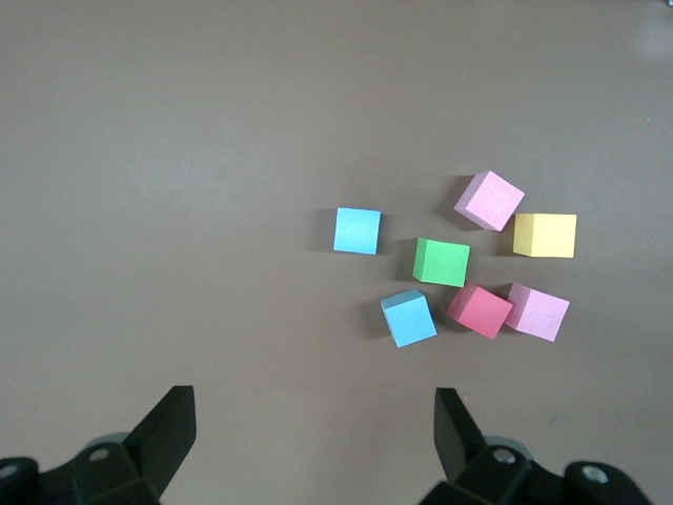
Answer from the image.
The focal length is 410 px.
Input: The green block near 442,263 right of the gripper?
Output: Yes.
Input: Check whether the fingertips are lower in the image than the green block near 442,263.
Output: Yes.
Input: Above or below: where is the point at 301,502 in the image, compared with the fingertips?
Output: Below.
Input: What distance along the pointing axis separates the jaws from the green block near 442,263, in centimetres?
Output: 41.6 centimetres.
